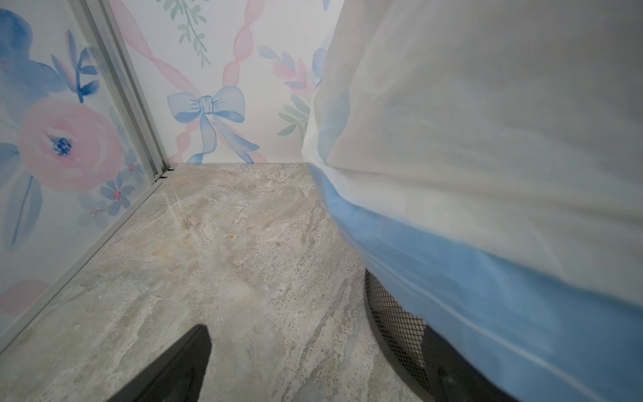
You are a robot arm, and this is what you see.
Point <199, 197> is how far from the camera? The camera is 36.9 centimeters from point <199, 197>.
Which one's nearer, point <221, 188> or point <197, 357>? Point <197, 357> sits closer.
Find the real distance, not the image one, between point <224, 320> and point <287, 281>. ~6.8 centimeters
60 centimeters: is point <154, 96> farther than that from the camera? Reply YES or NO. NO.
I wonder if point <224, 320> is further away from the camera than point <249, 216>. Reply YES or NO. NO.
